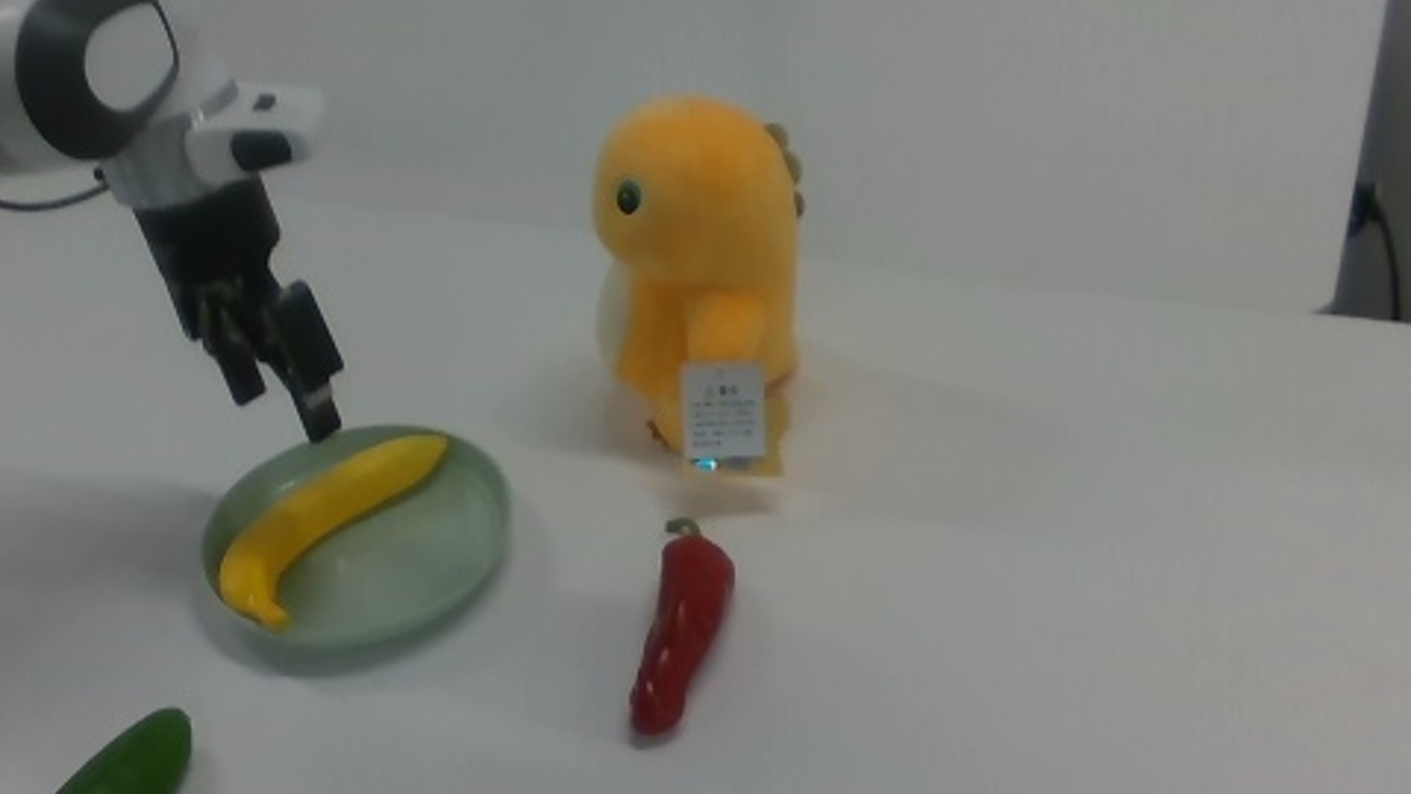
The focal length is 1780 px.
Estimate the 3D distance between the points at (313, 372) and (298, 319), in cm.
3.3
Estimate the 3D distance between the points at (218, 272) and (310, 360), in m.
0.077
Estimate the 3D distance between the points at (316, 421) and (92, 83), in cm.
26.2
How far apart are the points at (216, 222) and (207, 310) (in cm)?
7.6
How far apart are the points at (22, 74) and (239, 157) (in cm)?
15.1
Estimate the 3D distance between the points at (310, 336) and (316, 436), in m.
0.073
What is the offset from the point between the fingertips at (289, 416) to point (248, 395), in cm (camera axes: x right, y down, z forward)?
-3.0, -1.1, 3.0
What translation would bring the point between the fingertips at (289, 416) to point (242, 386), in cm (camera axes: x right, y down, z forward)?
-3.3, -1.7, 2.7
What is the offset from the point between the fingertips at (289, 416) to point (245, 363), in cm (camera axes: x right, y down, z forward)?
-3.1, -3.2, 2.5
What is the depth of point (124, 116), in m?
0.891
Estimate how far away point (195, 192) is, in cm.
99.2
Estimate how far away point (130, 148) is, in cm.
96.7
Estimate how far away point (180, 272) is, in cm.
101.0
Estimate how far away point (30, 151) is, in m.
0.877
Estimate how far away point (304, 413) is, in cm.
104.0
